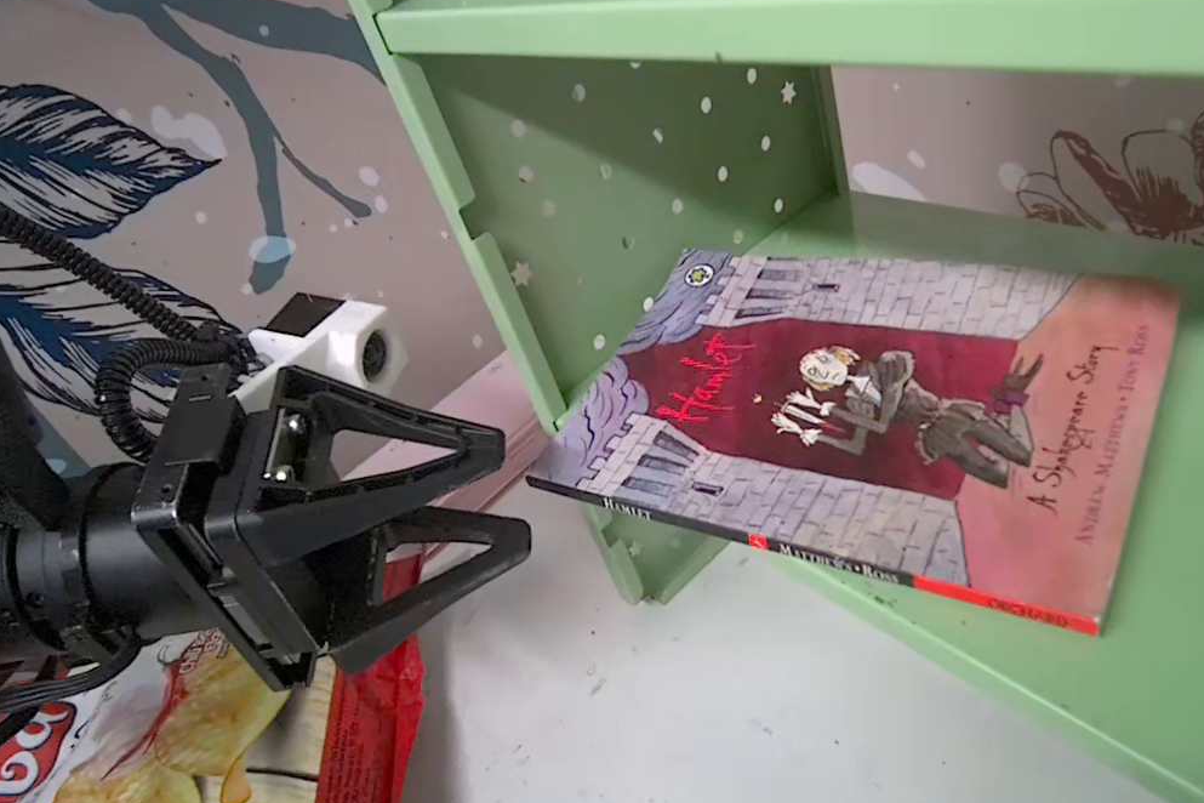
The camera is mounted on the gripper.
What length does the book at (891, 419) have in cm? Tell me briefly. Roughly 19.5 centimetres.
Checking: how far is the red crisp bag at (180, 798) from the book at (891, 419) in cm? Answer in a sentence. I get 32.5 centimetres.
